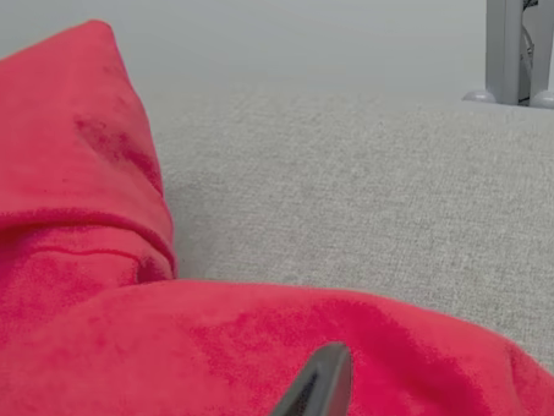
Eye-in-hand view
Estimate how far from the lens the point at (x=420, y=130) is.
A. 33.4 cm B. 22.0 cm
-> A
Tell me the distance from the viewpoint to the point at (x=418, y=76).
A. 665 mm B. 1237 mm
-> A
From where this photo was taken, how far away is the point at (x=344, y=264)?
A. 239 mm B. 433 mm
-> A
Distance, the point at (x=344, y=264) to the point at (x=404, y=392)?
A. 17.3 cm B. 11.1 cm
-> B
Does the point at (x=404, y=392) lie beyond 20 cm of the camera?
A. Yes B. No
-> B
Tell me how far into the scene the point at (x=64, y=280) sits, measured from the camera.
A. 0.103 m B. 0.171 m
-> B
